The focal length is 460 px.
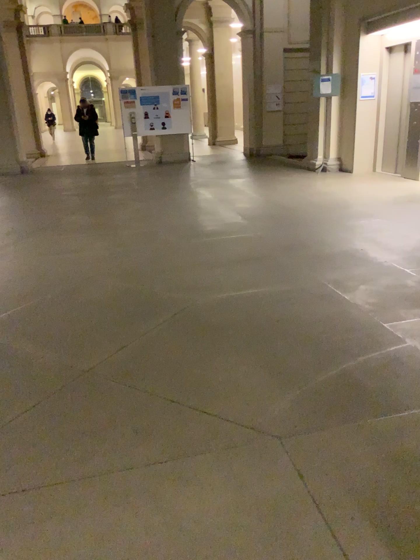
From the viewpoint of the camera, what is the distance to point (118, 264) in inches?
171

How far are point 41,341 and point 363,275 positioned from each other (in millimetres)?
2476

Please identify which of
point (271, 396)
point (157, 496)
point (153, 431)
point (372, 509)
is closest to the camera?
point (372, 509)

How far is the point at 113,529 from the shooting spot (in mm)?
1589

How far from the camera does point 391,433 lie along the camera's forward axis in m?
1.97

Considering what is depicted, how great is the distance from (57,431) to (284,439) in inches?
40.1

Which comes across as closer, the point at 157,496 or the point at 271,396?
the point at 157,496

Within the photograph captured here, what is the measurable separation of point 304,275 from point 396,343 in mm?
1239

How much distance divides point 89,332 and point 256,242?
228 cm

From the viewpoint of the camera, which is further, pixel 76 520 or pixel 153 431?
pixel 153 431

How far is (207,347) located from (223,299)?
28.7 inches

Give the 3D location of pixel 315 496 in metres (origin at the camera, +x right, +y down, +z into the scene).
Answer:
(0.38, 0.81, 1.68)

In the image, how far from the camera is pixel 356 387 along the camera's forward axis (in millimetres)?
2301

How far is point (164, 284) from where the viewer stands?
381cm

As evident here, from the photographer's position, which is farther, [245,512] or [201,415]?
[201,415]

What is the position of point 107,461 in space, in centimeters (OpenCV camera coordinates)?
(-42, 77, 190)

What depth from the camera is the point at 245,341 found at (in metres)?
2.82

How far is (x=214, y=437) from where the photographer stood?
2.01m

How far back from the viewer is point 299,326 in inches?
117

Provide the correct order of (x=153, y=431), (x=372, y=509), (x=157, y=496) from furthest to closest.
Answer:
1. (x=153, y=431)
2. (x=157, y=496)
3. (x=372, y=509)

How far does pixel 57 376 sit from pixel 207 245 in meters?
2.55

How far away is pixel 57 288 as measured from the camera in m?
3.81

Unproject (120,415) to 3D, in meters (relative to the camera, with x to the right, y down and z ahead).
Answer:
(-0.42, 0.67, 2.19)
